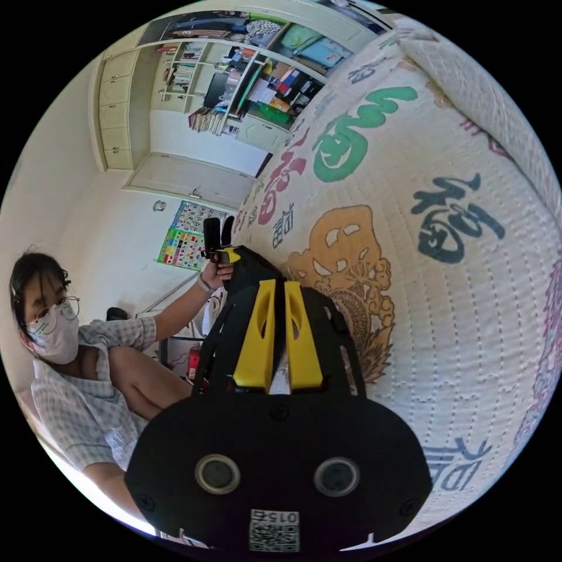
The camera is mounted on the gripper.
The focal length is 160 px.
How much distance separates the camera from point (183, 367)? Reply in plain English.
The distance from the camera to point (183, 367) is 1538 mm.

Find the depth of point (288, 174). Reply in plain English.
From the lens, point (288, 174) is about 287 mm away.

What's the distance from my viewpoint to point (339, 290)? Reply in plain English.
Point (339, 290) sits 139 mm from the camera.

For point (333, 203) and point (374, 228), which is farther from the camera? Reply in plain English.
Comparing point (333, 203) with point (374, 228), the object at greater depth is point (333, 203).

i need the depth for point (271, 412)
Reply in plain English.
As far as I can tell, point (271, 412) is 45 mm from the camera.

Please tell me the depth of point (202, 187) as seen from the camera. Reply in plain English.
The photo places point (202, 187) at a depth of 2156 mm.

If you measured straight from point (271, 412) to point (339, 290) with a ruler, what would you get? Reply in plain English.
Between point (271, 412) and point (339, 290), the distance is 115 mm.

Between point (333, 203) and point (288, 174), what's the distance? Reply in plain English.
Point (333, 203) and point (288, 174) sit about 187 mm from each other.

